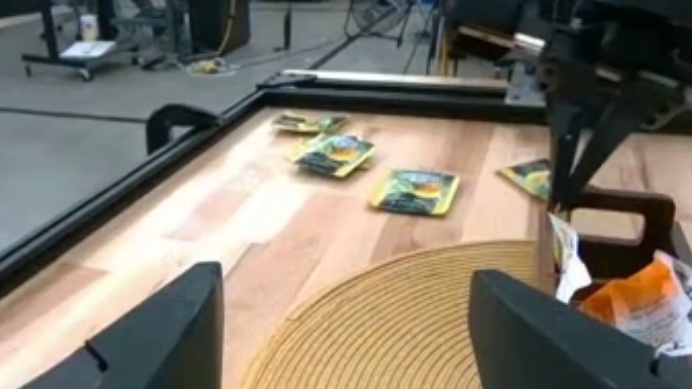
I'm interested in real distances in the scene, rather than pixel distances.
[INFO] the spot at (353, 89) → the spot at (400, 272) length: 392 millimetres
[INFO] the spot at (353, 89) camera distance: 788 millimetres
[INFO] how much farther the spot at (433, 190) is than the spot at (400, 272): 125 millimetres
